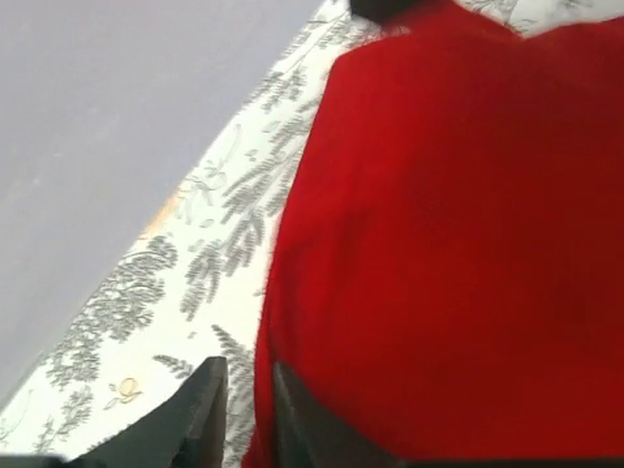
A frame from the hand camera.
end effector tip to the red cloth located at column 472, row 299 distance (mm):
64
